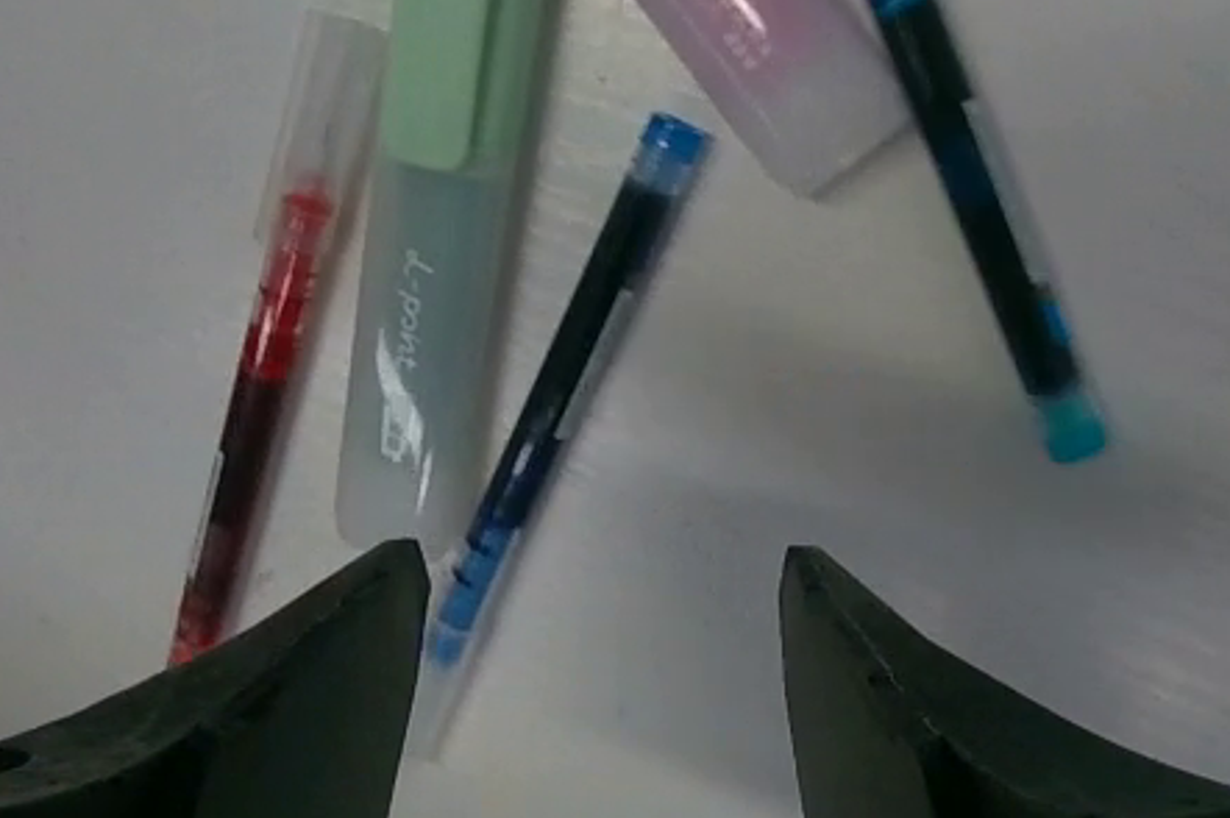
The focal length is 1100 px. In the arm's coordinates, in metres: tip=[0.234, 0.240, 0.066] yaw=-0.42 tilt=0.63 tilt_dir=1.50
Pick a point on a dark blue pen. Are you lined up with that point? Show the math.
Dark blue pen: pixel (560, 385)
Where the gripper would land if it went straight down: (676, 462)
Error right in the picture ~ -0.020 m
Error up in the picture ~ 0.014 m
Picture right, in the arm's axes = (cos(yaw), sin(yaw)) = (cos(-0.42), sin(-0.42)) = (0.913, -0.408)
Picture up, in the arm's axes = (-sin(yaw), cos(yaw)) = (0.408, 0.913)
Move = error right * picture right + error up * picture up = -0.020 * (0.913, -0.408) + 0.014 * (0.408, 0.913) = (-0.013, 0.021) m
New position = tip + move = (0.234, 0.240) + (-0.013, 0.021) = (0.221, 0.261) m
Length of the move = sqrt((-0.013)**2 + 0.021**2) = 0.025 m
Lined up (within 0.02 m)? 0.025 >= 0.02, so no
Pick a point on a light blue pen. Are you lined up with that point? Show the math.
Light blue pen: pixel (950, 107)
Where the gripper would land if it went straight down: (676, 462)
Error right in the picture ~ 0.042 m
Error up in the picture ~ 0.061 m
Picture right, in the arm's axes = (cos(yaw), sin(yaw)) = (cos(-0.42), sin(-0.42)) = (0.913, -0.408)
Picture up, in the arm's axes = (-sin(yaw), cos(yaw)) = (0.408, 0.913)
Move = error right * picture right + error up * picture up = 0.042 * (0.913, -0.408) + 0.061 * (0.408, 0.913) = (0.063, 0.039) m
New position = tip + move = (0.234, 0.240) + (0.063, 0.039) = (0.297, 0.279) m
Length of the move = sqrt(0.063**2 + 0.039**2) = 0.074 m
Lined up (within 0.02 m)? 0.074 >= 0.02, so no
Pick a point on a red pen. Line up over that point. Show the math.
Red pen: pixel (254, 427)
Where the gripper would land if it went straight down: (676, 462)
Error right in the picture ~ -0.082 m
Error up in the picture ~ 0.002 m
Picture right, in the arm's axes = (cos(yaw), sin(yaw)) = (cos(-0.42), sin(-0.42)) = (0.913, -0.408)
Picture up, in the arm's axes = (-sin(yaw), cos(yaw)) = (0.408, 0.913)
Move = error right * picture right + error up * picture up = -0.082 * (0.913, -0.408) + 0.002 * (0.408, 0.913) = (-0.074, 0.035) m
New position = tip + move = (0.234, 0.240) + (-0.074, 0.035) = (0.160, 0.275) m
Length of the move = sqrt((-0.074)**2 + 0.035**2) = 0.082 m
Lined up before moving (within 0.02 m)? 0.082 >= 0.02, so no
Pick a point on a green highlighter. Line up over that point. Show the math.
Green highlighter: pixel (435, 190)
Where the gripper would land if it went straight down: (676, 462)
Error right in the picture ~ -0.040 m
Error up in the picture ~ 0.047 m
Picture right, in the arm's axes = (cos(yaw), sin(yaw)) = (cos(-0.42), sin(-0.42)) = (0.913, -0.408)
Picture up, in the arm's axes = (-sin(yaw), cos(yaw)) = (0.408, 0.913)
Move = error right * picture right + error up * picture up = -0.040 * (0.913, -0.408) + 0.047 * (0.408, 0.913) = (-0.017, 0.059) m
New position = tip + move = (0.234, 0.240) + (-0.017, 0.059) = (0.217, 0.299) m
Length of the move = sqrt((-0.017)**2 + 0.059**2) = 0.061 m
Lined up before moving (within 0.02 m)? 0.061 >= 0.02, so no
